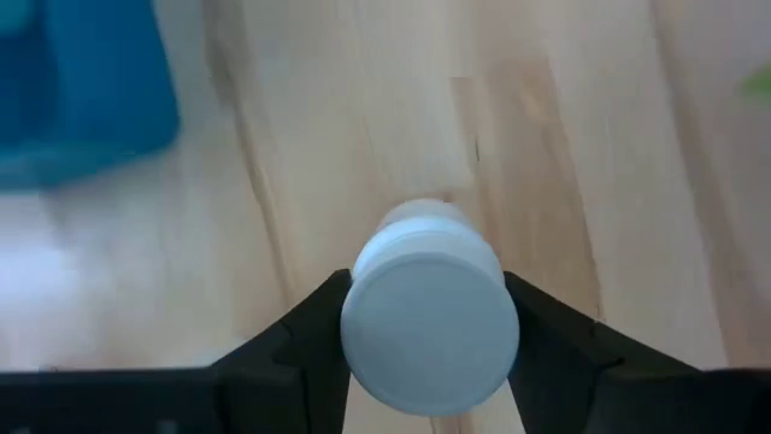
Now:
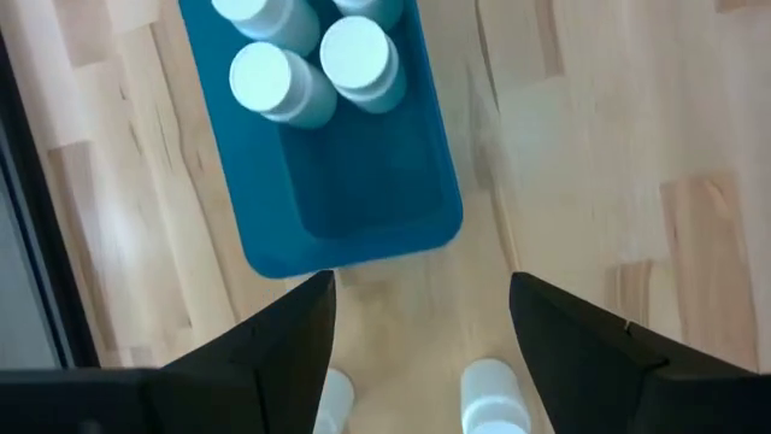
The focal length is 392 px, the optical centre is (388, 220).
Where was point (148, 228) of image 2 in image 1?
out of view
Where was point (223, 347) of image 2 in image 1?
on the gripper
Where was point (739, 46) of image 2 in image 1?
out of view
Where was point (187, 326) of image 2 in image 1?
out of view
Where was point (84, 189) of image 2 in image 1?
out of view
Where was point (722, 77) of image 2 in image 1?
out of view
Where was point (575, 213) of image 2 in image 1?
[344, 133]
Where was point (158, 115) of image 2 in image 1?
out of view
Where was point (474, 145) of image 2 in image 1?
[208, 49]
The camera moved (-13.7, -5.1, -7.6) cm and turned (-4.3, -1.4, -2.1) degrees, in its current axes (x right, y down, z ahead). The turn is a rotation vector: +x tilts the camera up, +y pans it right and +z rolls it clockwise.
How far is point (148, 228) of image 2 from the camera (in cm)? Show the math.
Match in image 1: out of view, so can't triangulate
Depth by eye ≈ 30.7 cm
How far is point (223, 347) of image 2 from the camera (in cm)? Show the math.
Match in image 1: it moves with the camera, so can't triangulate
Depth by eye ≈ 6.3 cm
